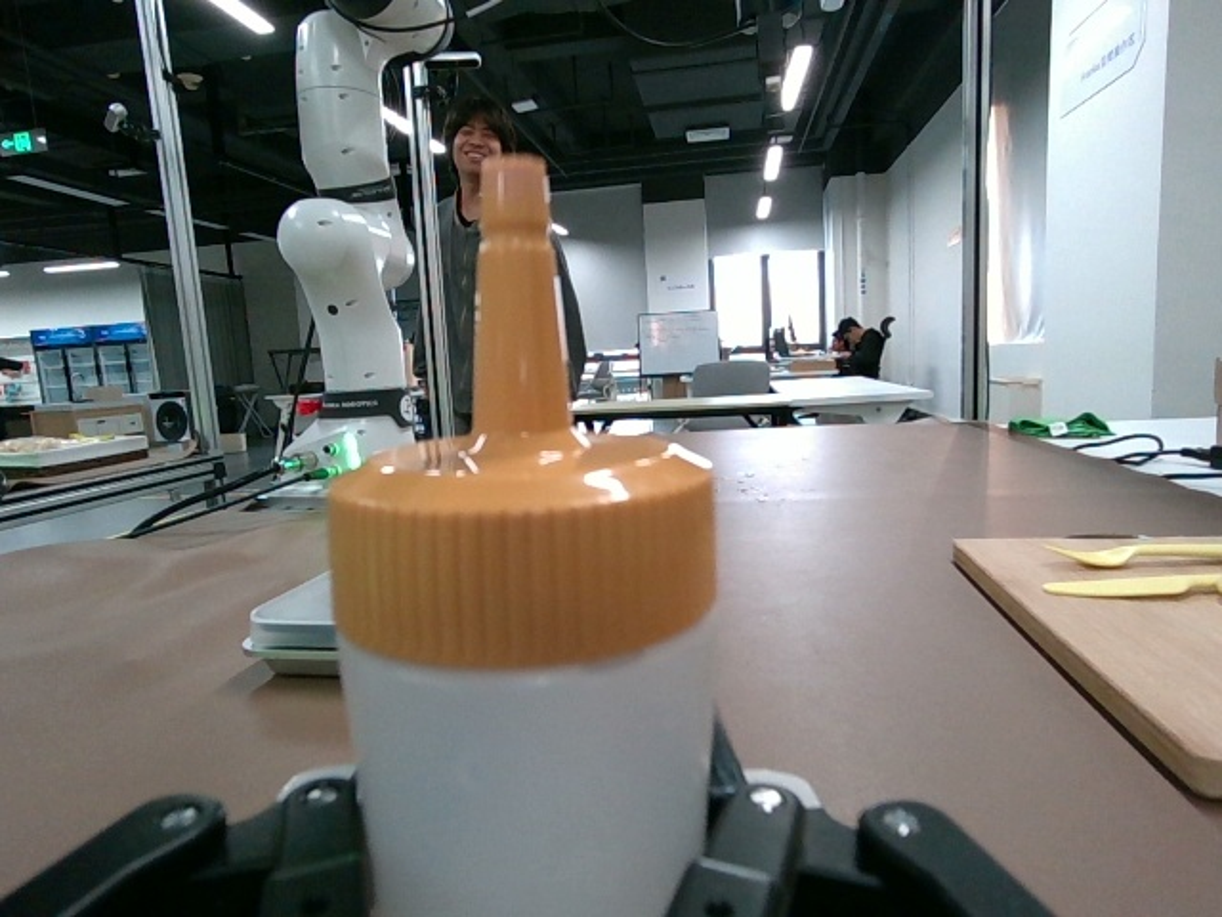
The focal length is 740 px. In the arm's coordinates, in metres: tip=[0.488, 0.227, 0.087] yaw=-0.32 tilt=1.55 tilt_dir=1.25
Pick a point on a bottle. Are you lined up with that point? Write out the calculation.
Bottle: pixel (524, 574)
Where the gripper would land if lowered vertically: below the image
Offset right in the image ≈ 0.003 m
Offset up in the image ≈ -0.074 m (measured parallel to the ground, though from here the point appears above the landing spot)
Image right, in the arm's axes = (cos(yaw), sin(yaw)) = (cos(-0.32), sin(-0.32)) = (0.949, -0.315)
Image up, in the arm's axes = (-sin(yaw), cos(yaw)) = (0.315, 0.949)
Move = offset right * image right + offset up * image up = 0.003 * (0.949, -0.315) + (-0.074) * (0.315, 0.949) = (-0.020, -0.071) m
New position = tip + move = (0.488, 0.227) + (-0.020, -0.071) = (0.468, 0.156) m
Length of the move = sqrt((-0.020)^2 + (-0.071)^2) = 0.074 m
Lined up (within 0.02 m)? 0.074 >= 0.02, so no
